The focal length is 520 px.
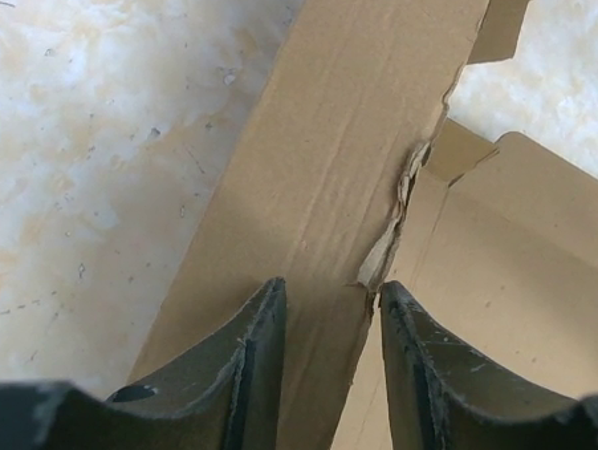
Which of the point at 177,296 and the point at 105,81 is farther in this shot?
the point at 105,81

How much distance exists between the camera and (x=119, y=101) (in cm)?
29.4

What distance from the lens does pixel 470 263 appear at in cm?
34.8

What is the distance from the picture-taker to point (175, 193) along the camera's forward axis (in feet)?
0.986

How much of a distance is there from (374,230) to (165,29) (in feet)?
0.706

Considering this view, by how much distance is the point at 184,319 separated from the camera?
15.8cm

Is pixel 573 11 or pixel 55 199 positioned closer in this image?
pixel 55 199

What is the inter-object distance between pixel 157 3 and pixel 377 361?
0.247 metres

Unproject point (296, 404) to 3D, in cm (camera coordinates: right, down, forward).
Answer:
(-0.1, 5.1, 14.8)

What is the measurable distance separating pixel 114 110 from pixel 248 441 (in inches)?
9.86

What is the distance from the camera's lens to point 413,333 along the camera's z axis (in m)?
0.101

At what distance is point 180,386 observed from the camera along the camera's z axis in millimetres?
78

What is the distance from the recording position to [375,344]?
30.9 centimetres

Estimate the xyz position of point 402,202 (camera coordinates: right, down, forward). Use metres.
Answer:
(0.032, -0.007, 0.156)

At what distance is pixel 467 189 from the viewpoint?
0.348 metres

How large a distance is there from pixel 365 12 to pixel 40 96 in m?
0.191

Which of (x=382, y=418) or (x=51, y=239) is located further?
(x=382, y=418)

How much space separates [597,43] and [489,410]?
486mm

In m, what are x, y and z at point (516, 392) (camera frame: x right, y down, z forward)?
(0.031, 0.024, 0.071)

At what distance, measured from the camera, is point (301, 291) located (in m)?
0.154

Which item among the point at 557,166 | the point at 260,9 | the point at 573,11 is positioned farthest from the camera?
the point at 573,11

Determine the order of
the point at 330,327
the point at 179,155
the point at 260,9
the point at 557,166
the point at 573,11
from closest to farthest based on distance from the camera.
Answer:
the point at 330,327, the point at 179,155, the point at 260,9, the point at 557,166, the point at 573,11

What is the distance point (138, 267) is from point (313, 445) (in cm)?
17.5
